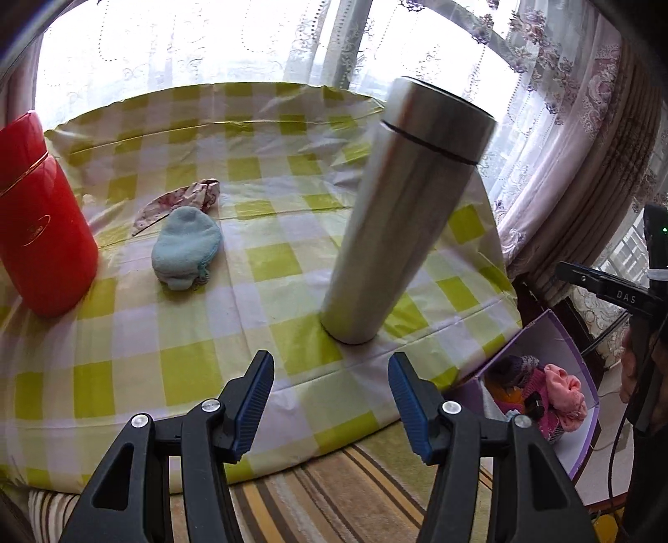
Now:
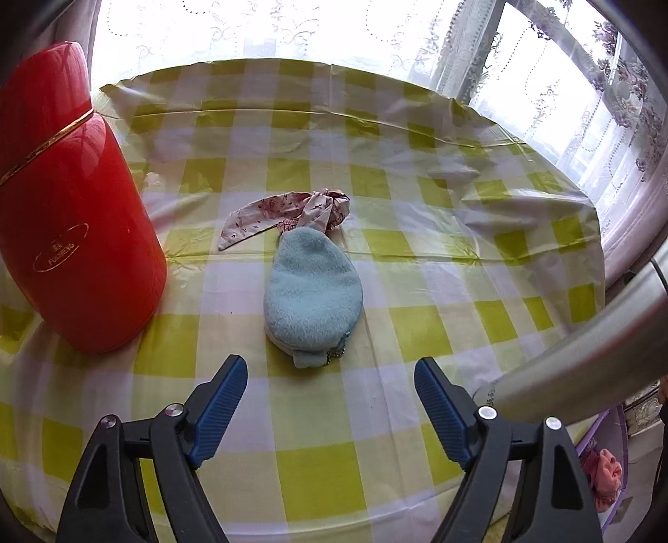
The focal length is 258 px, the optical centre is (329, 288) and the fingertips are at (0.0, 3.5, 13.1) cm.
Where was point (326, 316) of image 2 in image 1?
[187, 252]
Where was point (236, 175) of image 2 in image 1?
[145, 184]
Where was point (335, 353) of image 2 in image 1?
[200, 280]
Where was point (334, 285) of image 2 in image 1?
[198, 236]
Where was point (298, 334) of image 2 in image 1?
[166, 264]
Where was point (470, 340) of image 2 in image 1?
[320, 263]
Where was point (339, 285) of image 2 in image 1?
[202, 235]
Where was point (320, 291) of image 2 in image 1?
[187, 241]
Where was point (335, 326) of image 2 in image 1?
[192, 256]
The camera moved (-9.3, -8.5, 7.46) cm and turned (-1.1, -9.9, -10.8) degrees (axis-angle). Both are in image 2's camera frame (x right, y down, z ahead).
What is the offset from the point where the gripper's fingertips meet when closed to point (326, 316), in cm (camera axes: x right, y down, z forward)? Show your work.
Same point in image 1: (187, 252)
Lens distortion: too large to triangulate
Estimated depth ≈ 18.7 cm
Right of the camera = (x - centre x) · depth / focal length = (326 - 329) · 18.7 / 258 = -0.2 cm
Down from the camera = (y - centre y) · depth / focal length = (316 - 288) · 18.7 / 258 = 2.0 cm
From the fingertips = (right, down, depth) - fingertips = (-0.2, 2.0, 18.7) - (0.0, 3.5, 13.1) = (-0.2, -1.5, 5.6) cm
Between the fingers? no
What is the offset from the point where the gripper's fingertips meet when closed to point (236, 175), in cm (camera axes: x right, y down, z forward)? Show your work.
Same point in image 1: (145, 184)
Lens distortion: too large to triangulate
Estimated depth ≈ 29.1 cm
Right of the camera ≈ -11.8 cm
Down from the camera ≈ -14.3 cm
From the fingertips = (right, down, depth) - fingertips = (-11.8, -14.3, 29.1) - (0.0, 3.5, 13.1) = (-11.8, -17.8, 16.0) cm
Between the fingers? no
